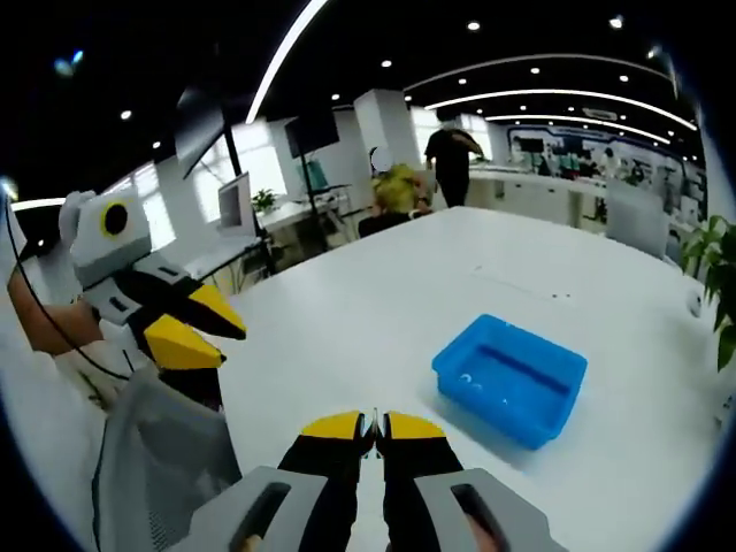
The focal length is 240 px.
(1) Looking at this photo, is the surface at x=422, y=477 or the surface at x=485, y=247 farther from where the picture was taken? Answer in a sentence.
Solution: Comparing the surface at x=422, y=477 with the surface at x=485, y=247, the object at greater depth is the surface at x=485, y=247.
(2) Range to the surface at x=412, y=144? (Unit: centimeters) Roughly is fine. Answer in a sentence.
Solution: Along the camera's viewing axis, the surface at x=412, y=144 is 365 cm out.
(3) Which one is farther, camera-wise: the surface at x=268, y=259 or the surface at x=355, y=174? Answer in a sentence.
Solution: Of the surface at x=268, y=259 and the surface at x=355, y=174, the more remote from the camera is the surface at x=355, y=174.
